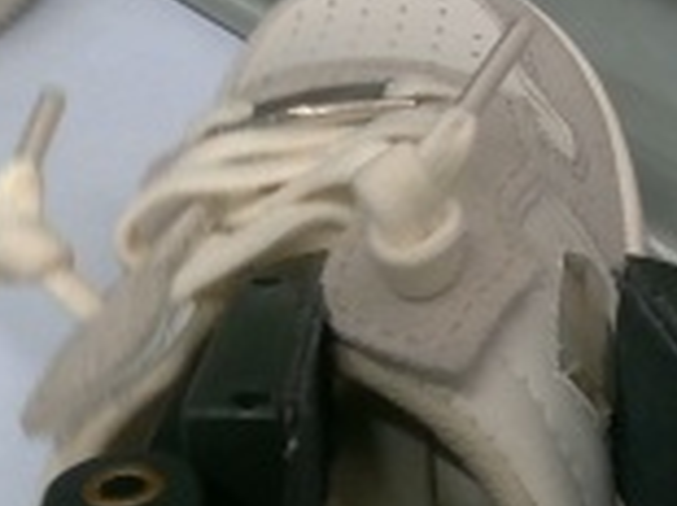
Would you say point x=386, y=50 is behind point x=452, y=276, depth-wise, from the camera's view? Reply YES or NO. YES
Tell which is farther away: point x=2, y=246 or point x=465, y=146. When point x=2, y=246 and point x=465, y=146 are compared by camera distance, the farther is point x=2, y=246.
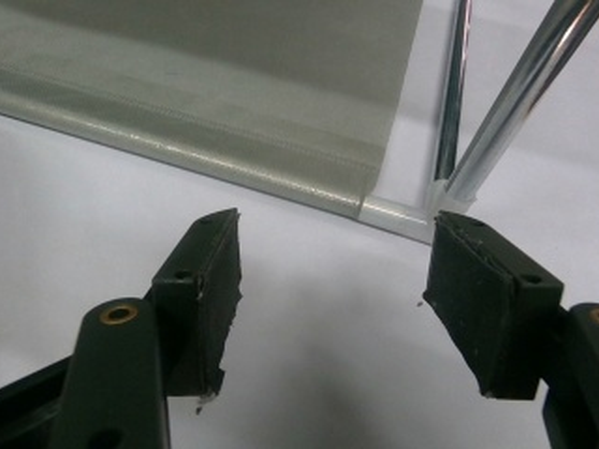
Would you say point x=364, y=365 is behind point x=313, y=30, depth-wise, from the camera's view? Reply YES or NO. NO
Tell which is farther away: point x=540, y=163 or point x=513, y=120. When point x=540, y=163 and point x=513, y=120 are compared by camera distance, the farther is point x=540, y=163.
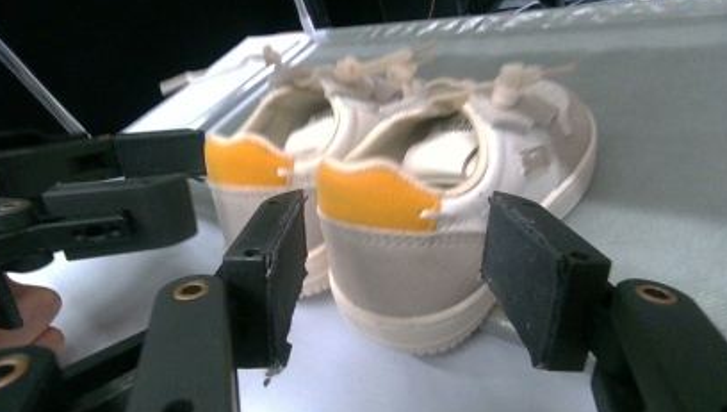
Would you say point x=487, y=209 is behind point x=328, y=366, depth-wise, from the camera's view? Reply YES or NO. NO
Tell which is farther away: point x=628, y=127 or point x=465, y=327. When point x=628, y=127 and point x=465, y=327 are compared by camera distance, the farther is point x=628, y=127.
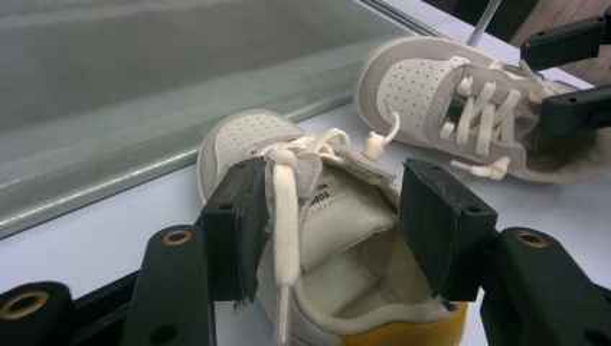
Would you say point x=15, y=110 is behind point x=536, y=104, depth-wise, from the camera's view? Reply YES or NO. YES
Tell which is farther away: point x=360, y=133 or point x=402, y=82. When point x=360, y=133 and point x=402, y=82 are compared by camera distance, the farther is point x=360, y=133.
